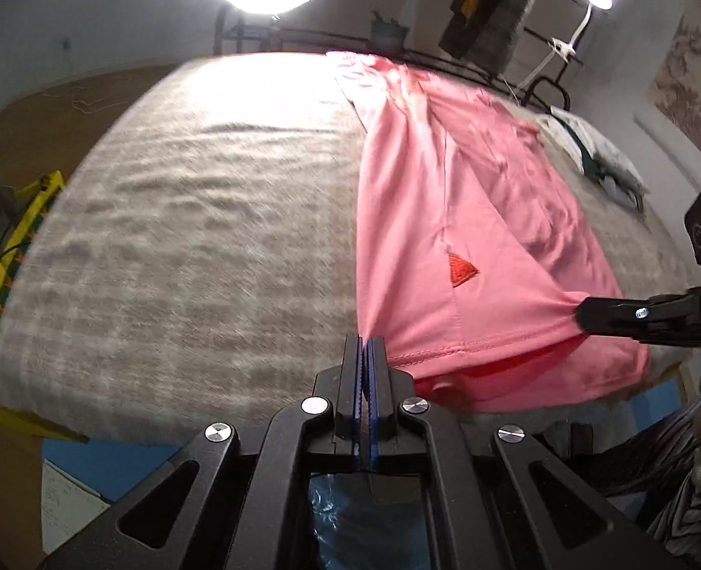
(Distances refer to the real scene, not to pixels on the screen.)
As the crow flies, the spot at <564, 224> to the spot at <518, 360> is 220 millimetres.
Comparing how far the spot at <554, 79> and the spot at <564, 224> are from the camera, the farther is the spot at <554, 79>.
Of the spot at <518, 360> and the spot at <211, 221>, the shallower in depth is the spot at <518, 360>.
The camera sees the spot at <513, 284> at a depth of 175 millimetres.
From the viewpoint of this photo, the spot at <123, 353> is 145 millimetres away.
